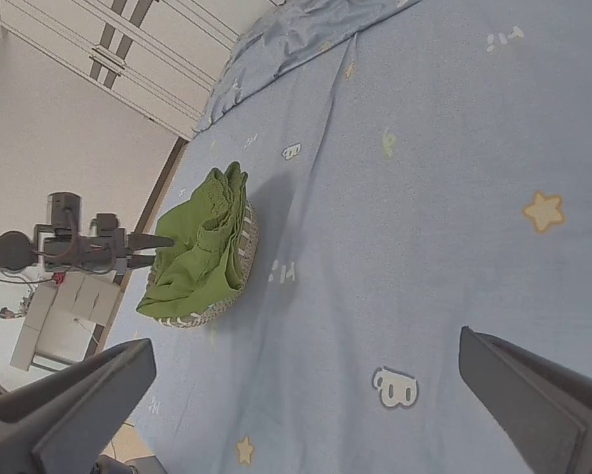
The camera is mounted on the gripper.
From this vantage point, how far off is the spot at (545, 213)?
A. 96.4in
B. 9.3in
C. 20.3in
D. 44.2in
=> B. 9.3in
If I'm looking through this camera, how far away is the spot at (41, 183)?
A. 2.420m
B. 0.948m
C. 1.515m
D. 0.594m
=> A. 2.420m
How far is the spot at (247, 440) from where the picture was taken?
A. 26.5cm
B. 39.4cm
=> B. 39.4cm
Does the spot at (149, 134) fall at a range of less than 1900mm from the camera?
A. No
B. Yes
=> A. No
